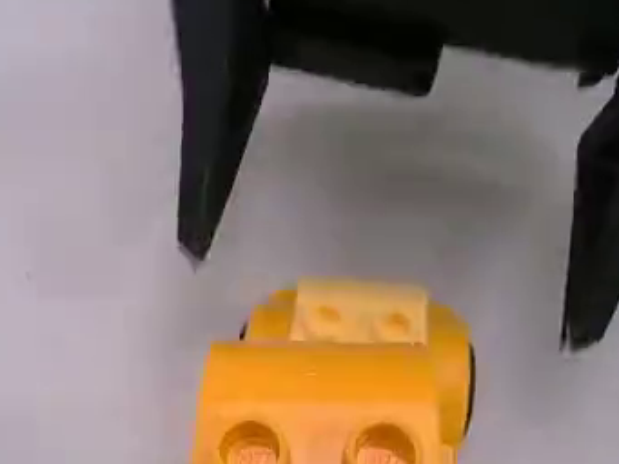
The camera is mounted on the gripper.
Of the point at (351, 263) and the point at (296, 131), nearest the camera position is the point at (351, 263).
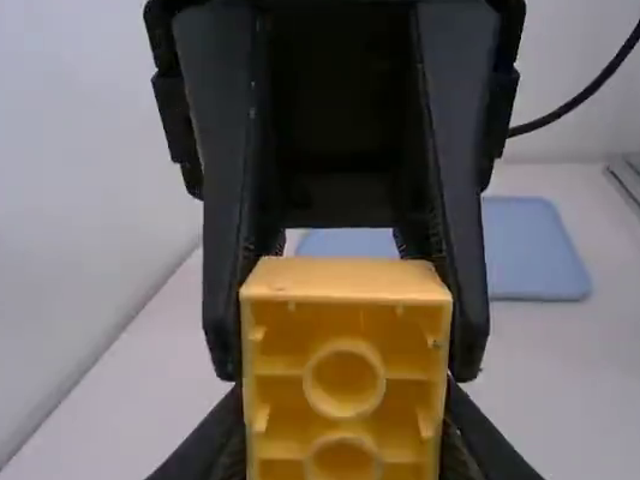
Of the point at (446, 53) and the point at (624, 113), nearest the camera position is the point at (446, 53).
